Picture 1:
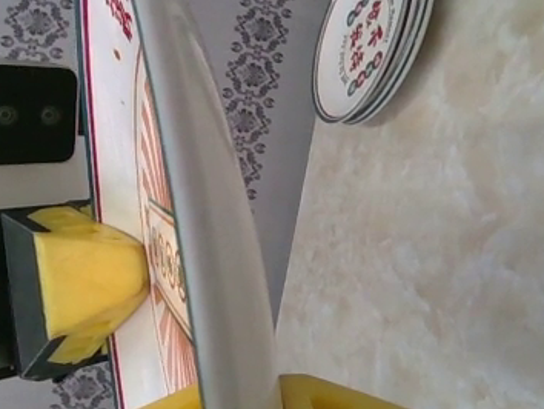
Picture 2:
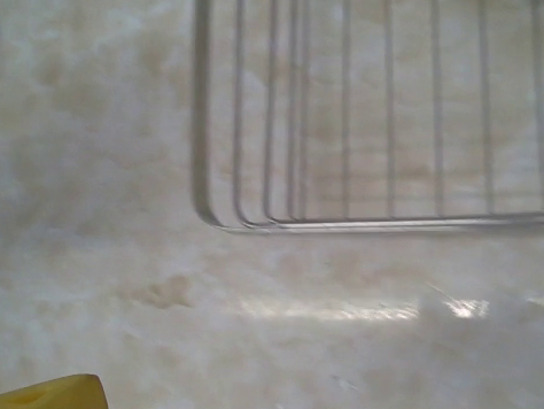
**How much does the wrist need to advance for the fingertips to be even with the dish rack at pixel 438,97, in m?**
0.248 m

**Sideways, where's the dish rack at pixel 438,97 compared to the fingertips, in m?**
0.079 m to the right

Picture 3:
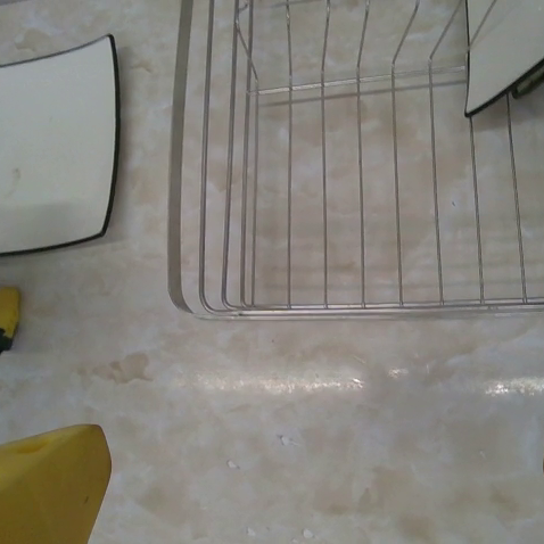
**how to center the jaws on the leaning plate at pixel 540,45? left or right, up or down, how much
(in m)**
0.136 m to the right / 0.083 m up

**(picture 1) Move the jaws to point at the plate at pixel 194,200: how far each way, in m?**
0.006 m to the left / 0.045 m up

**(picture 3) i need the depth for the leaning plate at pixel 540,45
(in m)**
0.278 m

